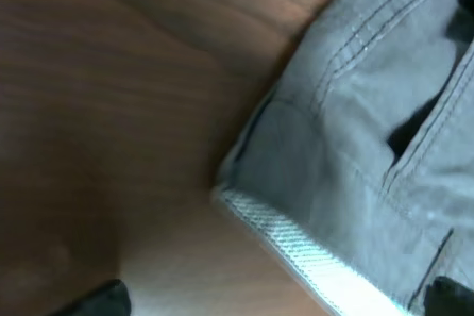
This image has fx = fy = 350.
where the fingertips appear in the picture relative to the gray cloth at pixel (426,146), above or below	Below
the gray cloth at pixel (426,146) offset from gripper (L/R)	7 cm to the right
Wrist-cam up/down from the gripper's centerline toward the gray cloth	Up
